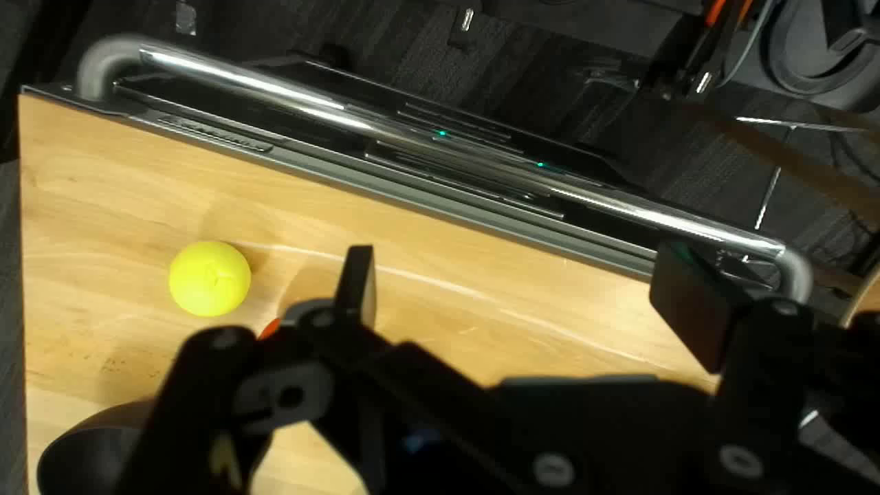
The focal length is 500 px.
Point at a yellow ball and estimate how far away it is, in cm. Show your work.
Pixel: (209, 273)
Endpoints: (209, 241), (209, 316)
Size in the image = 316 - 241 = 75 px
Real size ~ 5.8 cm
Distance = focal length * real size / size in the image = 500 * 5.8 / 75 = 38.7 cm
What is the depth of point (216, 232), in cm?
42.5
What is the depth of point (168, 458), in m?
0.08
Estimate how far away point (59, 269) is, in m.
0.45
